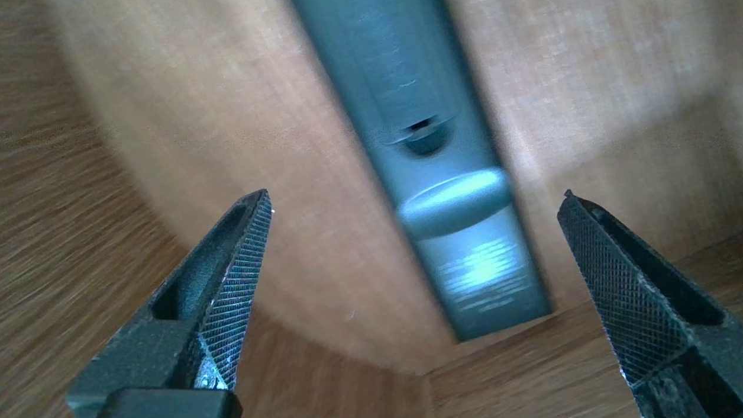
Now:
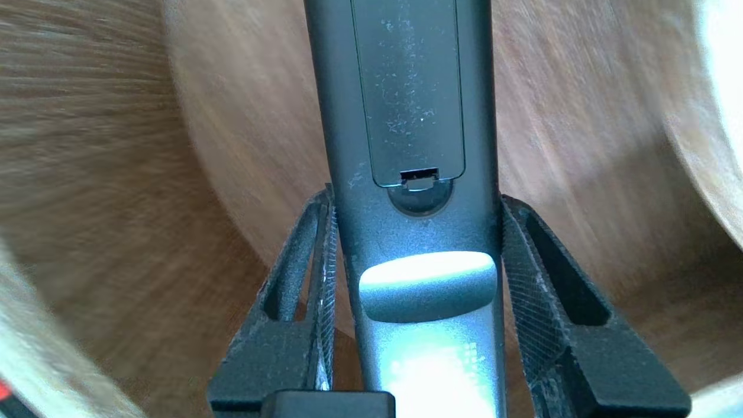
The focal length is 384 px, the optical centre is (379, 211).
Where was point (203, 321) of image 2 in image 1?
hidden
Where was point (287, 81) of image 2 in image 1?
[228, 45]
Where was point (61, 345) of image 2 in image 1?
out of view
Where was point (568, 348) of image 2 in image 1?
on the gripper
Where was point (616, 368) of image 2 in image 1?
on the gripper
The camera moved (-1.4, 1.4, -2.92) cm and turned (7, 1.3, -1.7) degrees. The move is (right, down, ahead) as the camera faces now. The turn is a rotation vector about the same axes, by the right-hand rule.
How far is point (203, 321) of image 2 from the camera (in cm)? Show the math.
Same point in image 1: hidden, so can't triangulate
Depth by eye: about 13.8 cm
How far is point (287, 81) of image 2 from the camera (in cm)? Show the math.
Same point in image 1: (228, 45)
Lens distortion: small
With the camera's turn undone = (228, 45) rotated by (-7, -1.3, 1.7) degrees = (229, 93)
Parallax in x = 229 - 287 = -58 px
Pixels from centre = 229 - 379 = -150 px
Depth = (focal length * move right - pixels from centre * move ahead) / parallax = (384 * (-1.4) - (-150) * (-2.92)) / (-58) = (-537.6 - 438) / (-58) = -975.6 / (-58) = 16.8 cm
